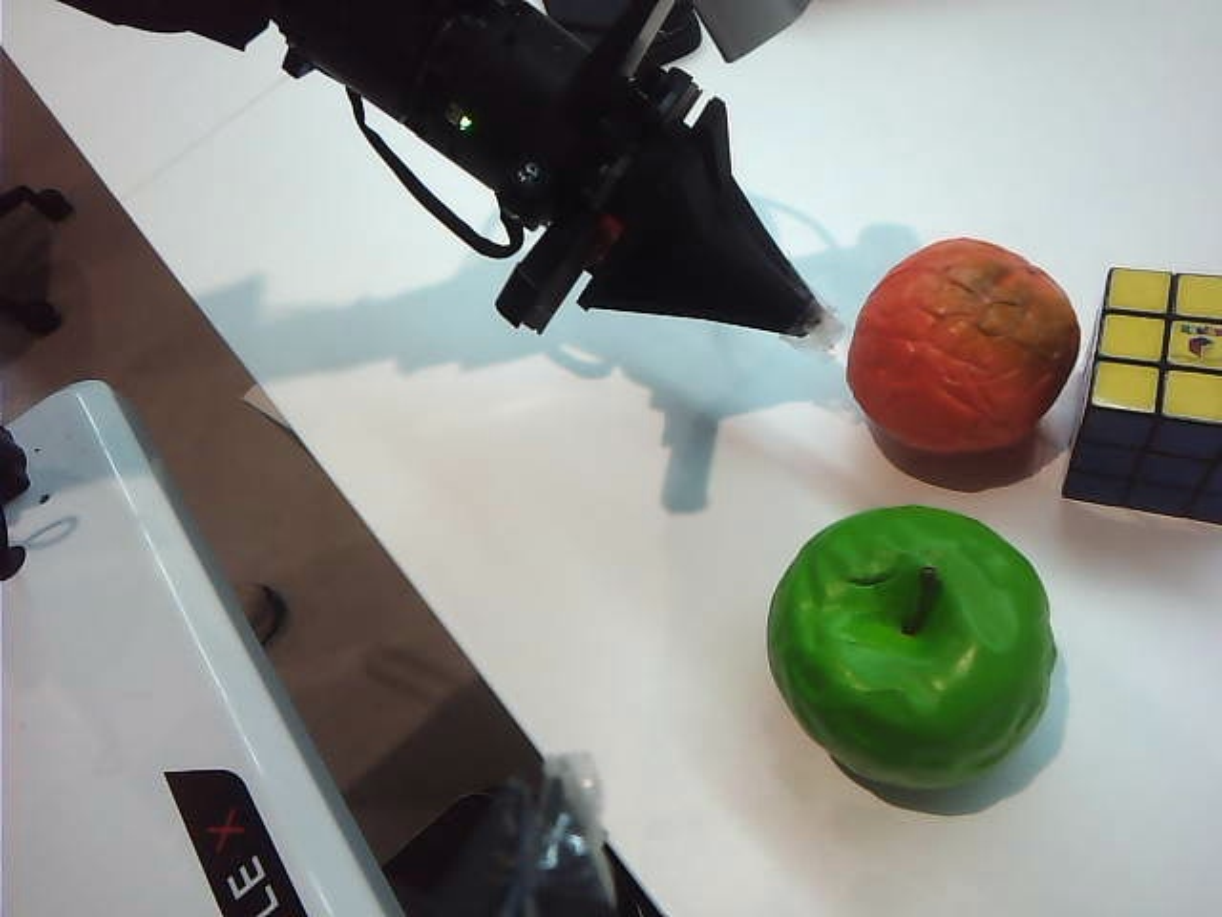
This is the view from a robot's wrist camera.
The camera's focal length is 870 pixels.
> Tell me the distance from the camera to the red-orange fruit.
Close to 0.275 m.
> Is the breadth of the red-orange fruit smaller than 0.03 m? (Y/N)
N
> how far apart the green apple at pixel (x=915, y=640) and the white robot housing at pixel (x=115, y=669)
0.351 m
> Depth reading at the green apple?
Somewhere near 0.239 m.
